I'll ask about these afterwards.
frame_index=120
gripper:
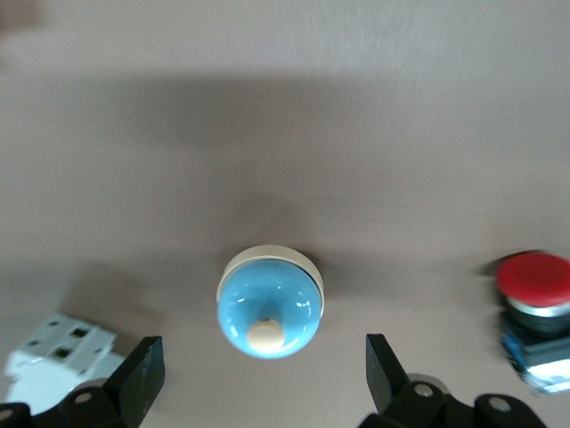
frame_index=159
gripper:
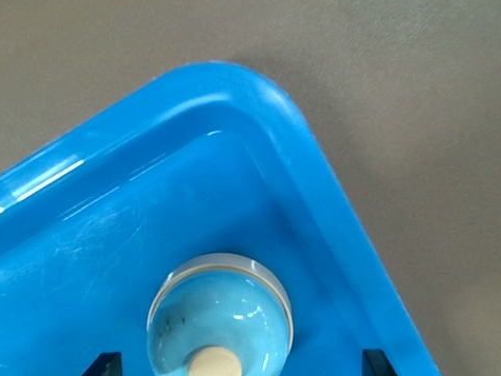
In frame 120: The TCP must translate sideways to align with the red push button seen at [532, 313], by 0.14 m to the right.
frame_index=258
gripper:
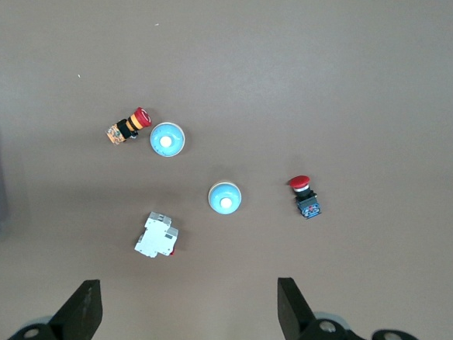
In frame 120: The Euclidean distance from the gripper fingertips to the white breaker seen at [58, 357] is 0.13 m.
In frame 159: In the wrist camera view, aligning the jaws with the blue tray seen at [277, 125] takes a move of 0.01 m to the right and 0.09 m up.
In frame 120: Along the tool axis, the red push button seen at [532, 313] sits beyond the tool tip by 0.01 m.
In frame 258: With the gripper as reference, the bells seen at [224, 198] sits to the right.
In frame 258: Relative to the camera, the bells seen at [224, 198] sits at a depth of 0.56 m.
